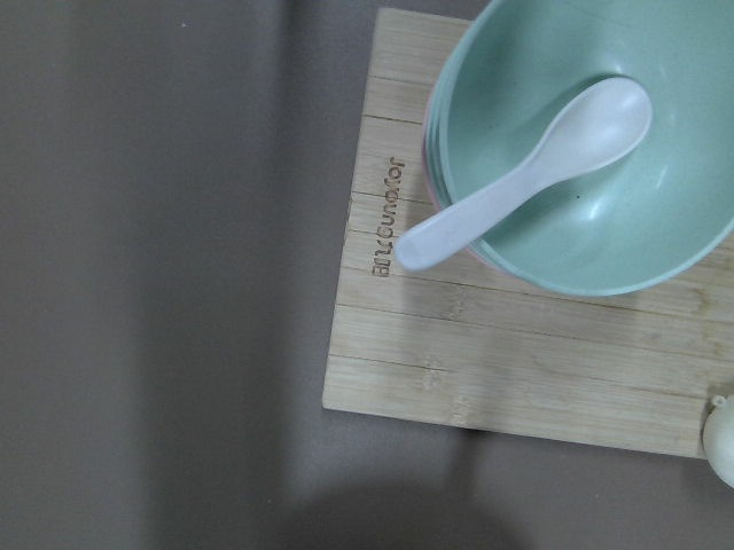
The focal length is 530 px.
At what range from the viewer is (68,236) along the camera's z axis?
0.325 meters

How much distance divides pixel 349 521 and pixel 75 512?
174 millimetres

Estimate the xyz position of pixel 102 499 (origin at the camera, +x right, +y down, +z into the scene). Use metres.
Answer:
(-0.168, 0.143, 0.335)

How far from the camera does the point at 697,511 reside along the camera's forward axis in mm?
341

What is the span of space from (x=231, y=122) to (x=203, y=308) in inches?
4.56

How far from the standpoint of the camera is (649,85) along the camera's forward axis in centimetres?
25.0

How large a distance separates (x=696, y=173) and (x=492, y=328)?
136 mm

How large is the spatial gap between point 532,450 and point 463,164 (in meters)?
0.197

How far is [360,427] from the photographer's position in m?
0.335

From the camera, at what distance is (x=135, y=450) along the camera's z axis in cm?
33.4

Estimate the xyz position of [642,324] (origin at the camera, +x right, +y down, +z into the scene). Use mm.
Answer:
(168, 32, 325)

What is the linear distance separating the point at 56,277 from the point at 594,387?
1.110 feet

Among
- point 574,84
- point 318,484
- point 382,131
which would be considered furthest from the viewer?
point 318,484

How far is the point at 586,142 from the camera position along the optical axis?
0.249 meters

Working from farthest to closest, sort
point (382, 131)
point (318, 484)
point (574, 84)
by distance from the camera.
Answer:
point (318, 484), point (382, 131), point (574, 84)

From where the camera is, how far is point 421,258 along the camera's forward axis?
206mm

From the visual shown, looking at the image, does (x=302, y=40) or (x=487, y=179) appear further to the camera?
(x=302, y=40)

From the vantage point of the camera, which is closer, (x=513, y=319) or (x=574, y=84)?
(x=574, y=84)

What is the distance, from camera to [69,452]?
1.093 feet

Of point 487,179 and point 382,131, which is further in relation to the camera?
point 382,131

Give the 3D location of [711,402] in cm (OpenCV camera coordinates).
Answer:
(21.3, 8.1, 32.8)

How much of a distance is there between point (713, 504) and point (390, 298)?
0.822ft

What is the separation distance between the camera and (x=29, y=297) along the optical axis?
0.327 m
